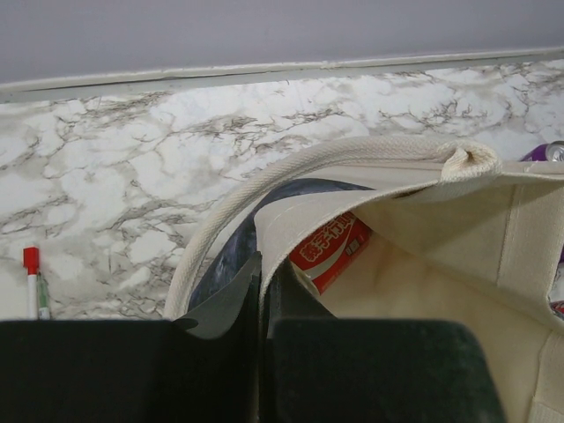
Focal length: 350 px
How far is point <517, 345> from me, looking through this camera?
(1) 7 centimetres
(2) 46 centimetres
(3) 25 centimetres
(4) 13 centimetres
=> 3
How far is point <517, 345> from point <352, 107>?
(1) 42 centimetres
(2) 63 centimetres
(3) 28 centimetres
=> 1
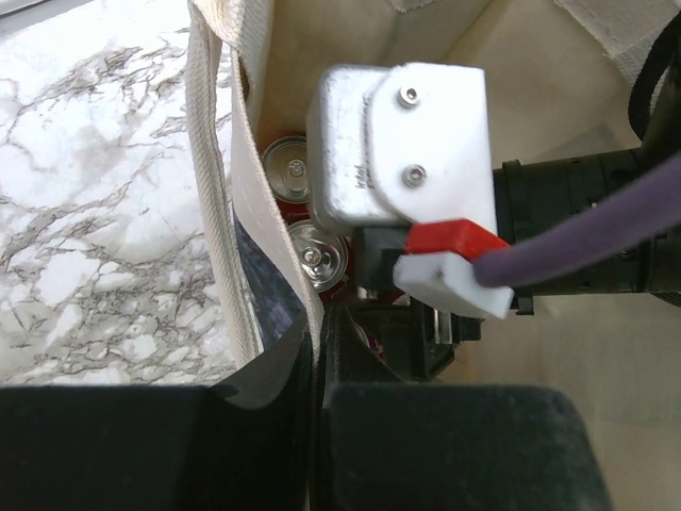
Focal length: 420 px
How far is point <342, 322> from me, looking through this camera?
(1) 20 centimetres
(2) 12 centimetres
=> 2
How far is point <276, 63> from point <342, 322>?
(1) 18 centimetres
(2) 111 centimetres
(3) 60 centimetres
(4) 33 centimetres
=> 1
